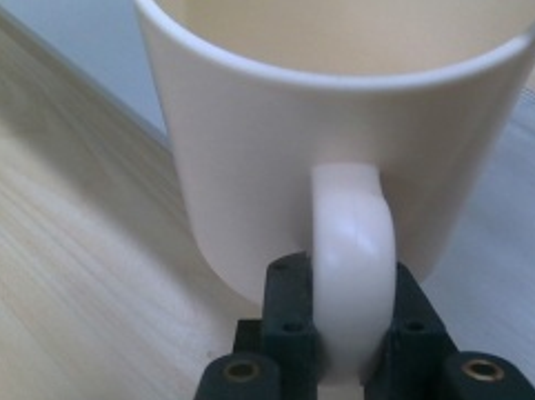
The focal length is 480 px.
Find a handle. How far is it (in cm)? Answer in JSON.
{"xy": [354, 232], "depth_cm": 7.3}
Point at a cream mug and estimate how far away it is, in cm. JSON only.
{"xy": [338, 98], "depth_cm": 7.1}
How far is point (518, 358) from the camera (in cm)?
18.0
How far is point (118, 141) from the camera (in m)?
0.24
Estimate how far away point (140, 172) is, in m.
0.23
